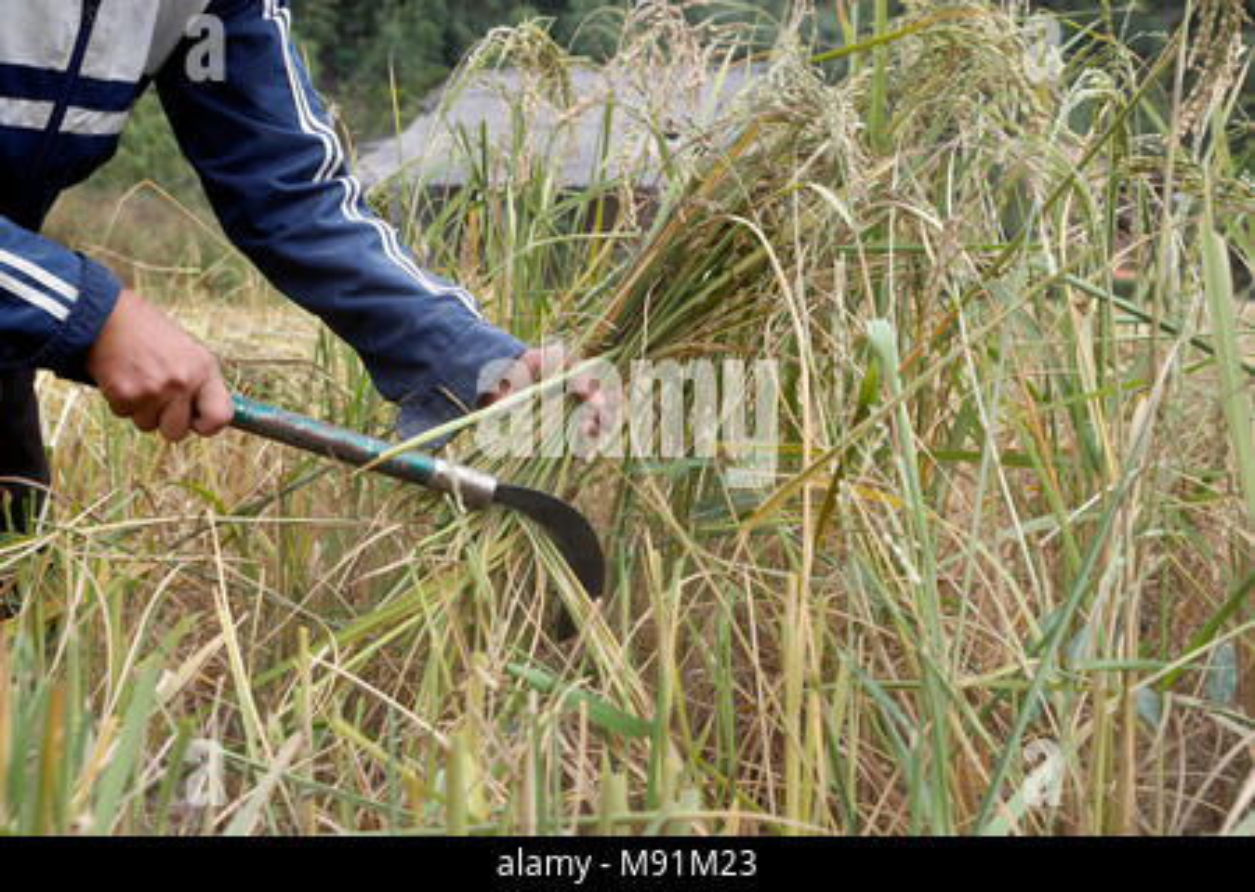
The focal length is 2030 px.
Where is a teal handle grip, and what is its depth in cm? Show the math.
Pixel: (330, 441)
Edge pixels: (235, 411), (442, 475)
Size in pixels = sqrt((442 - 235)^2 + (475 - 411)^2) = 217 px
Physical size: about 15.9 cm
Depth = focal length * physical size / size in pixels = 2030 * 15.9 / 217 = 148.7 cm
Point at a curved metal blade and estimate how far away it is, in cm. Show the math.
Pixel: (561, 533)
Edge pixels: (506, 483), (603, 589)
Size in pixels = sqrt((603 - 506)^2 + (589 - 483)^2) = 144 px
Physical size: about 10.5 cm
Depth = focal length * physical size / size in pixels = 2030 * 10.5 / 144 = 148.0 cm
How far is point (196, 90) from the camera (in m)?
1.715
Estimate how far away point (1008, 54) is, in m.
1.506
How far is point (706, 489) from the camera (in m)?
1.569
